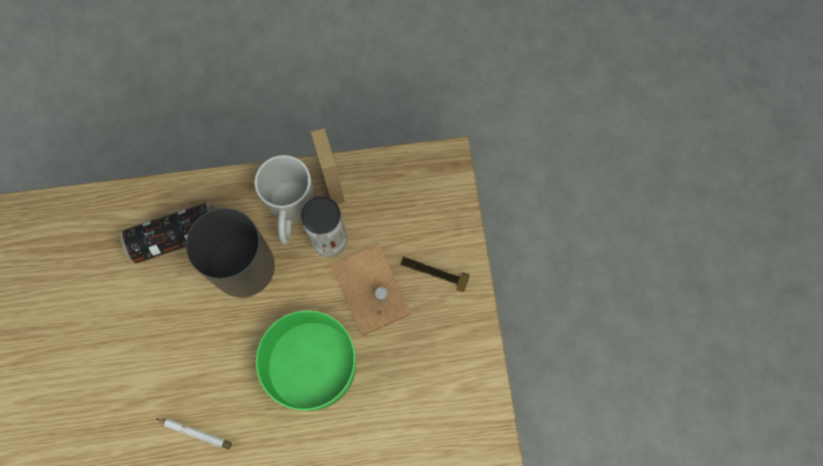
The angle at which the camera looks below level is 74°.
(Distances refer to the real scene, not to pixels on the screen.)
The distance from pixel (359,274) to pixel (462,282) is 151 mm.
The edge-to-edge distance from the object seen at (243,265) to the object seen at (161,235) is 5 mm.
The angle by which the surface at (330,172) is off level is 90°.
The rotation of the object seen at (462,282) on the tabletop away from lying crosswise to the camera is 20°.
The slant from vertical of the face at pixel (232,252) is 90°.
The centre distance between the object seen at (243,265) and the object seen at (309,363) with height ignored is 181 mm.
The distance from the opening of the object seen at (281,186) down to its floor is 89 mm.
